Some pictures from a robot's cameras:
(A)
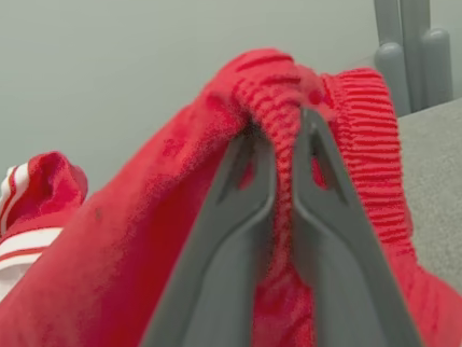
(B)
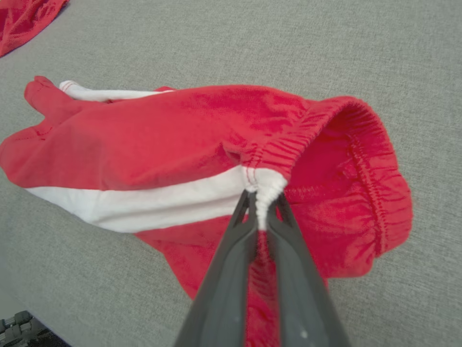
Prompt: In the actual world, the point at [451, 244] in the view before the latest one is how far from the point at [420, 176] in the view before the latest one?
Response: ~59 millimetres

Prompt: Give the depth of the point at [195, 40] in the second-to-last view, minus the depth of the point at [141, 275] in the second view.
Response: 455 millimetres

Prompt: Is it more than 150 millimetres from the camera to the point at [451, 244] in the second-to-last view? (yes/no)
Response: yes

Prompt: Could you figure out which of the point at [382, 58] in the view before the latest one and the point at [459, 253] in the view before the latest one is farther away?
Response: the point at [382, 58] in the view before the latest one

